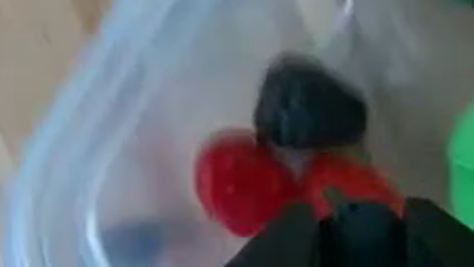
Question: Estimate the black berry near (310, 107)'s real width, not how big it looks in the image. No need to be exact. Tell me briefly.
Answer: About 3 cm across.

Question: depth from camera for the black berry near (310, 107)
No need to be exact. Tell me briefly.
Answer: About 17 cm from the camera.

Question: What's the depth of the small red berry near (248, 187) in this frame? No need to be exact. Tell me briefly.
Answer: About 17 cm from the camera.

